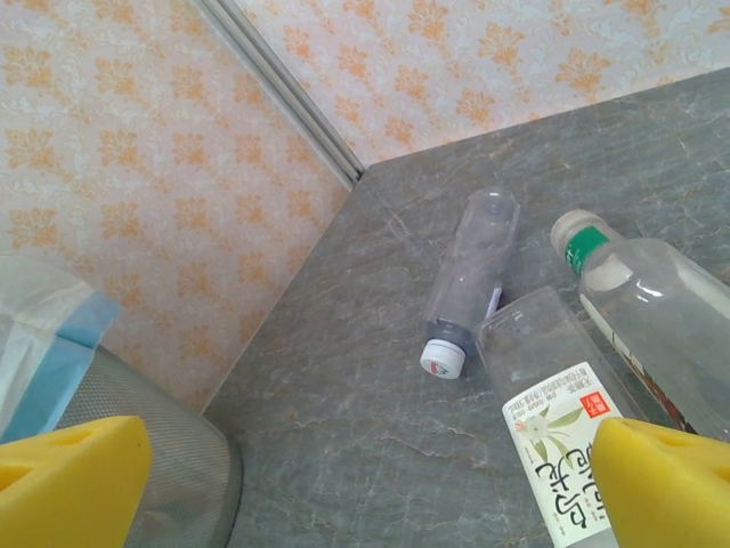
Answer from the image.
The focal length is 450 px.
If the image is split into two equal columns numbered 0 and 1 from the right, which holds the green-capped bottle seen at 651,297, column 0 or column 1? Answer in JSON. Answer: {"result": "column 0"}
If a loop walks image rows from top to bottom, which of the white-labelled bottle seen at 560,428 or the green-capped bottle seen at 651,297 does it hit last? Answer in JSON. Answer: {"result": "the white-labelled bottle"}
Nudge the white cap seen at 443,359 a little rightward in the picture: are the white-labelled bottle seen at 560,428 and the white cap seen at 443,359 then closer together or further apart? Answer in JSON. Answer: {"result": "closer together"}
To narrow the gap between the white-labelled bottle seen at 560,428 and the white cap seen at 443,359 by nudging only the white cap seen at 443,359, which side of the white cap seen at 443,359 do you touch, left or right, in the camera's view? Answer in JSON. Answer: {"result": "left"}
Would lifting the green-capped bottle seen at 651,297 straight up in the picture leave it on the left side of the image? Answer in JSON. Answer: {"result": "no"}
